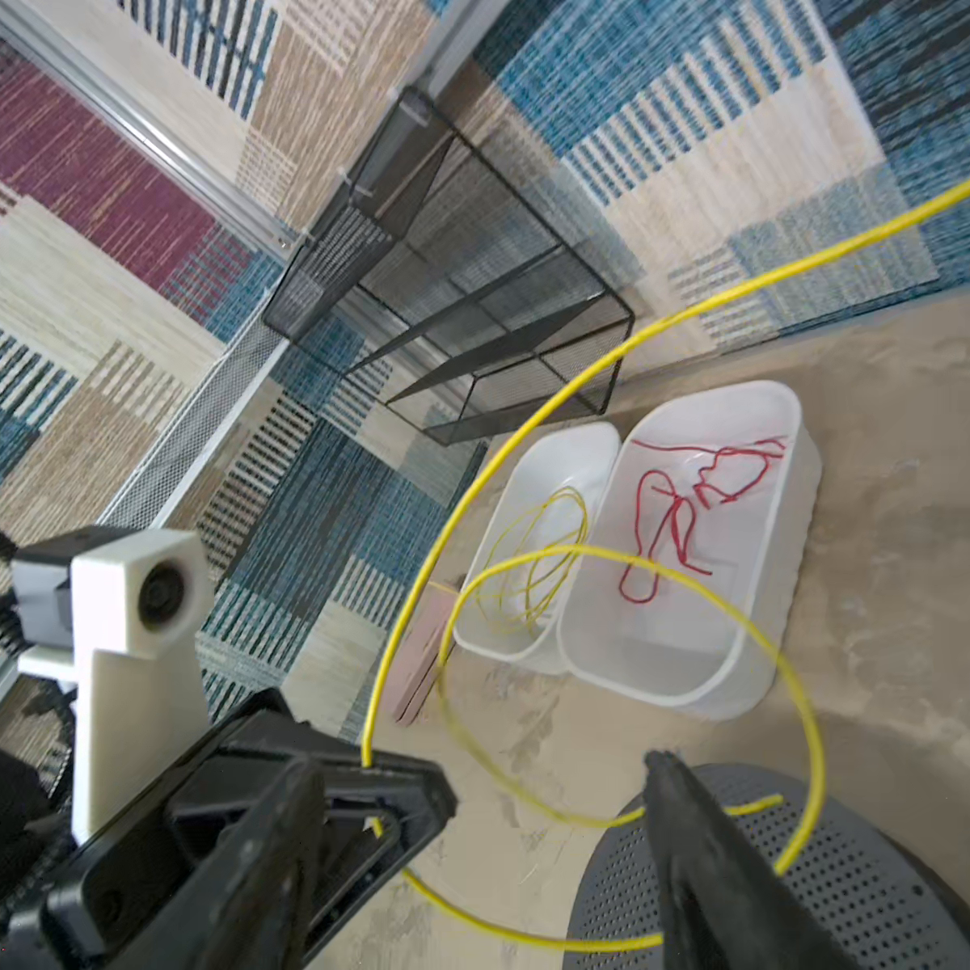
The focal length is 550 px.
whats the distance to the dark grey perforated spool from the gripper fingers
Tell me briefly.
The dark grey perforated spool is located 237 mm from the end effector's fingertips.

